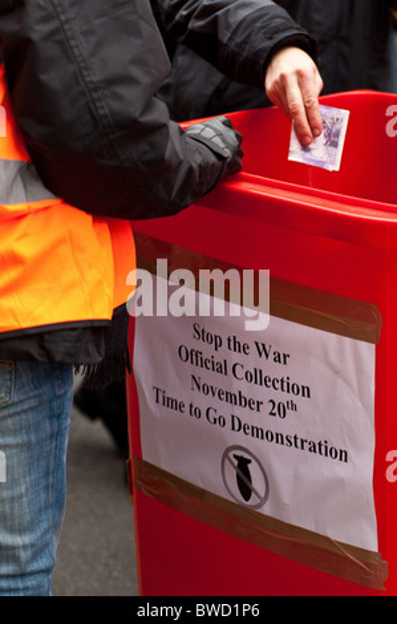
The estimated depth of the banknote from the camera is 2.3 m.
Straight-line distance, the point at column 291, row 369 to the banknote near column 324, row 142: 0.4 m.
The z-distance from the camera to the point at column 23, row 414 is 1.9 m.
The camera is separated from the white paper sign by 2.1 m.
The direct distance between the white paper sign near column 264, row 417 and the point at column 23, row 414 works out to 0.4 m.
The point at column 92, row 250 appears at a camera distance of 1.9 m.
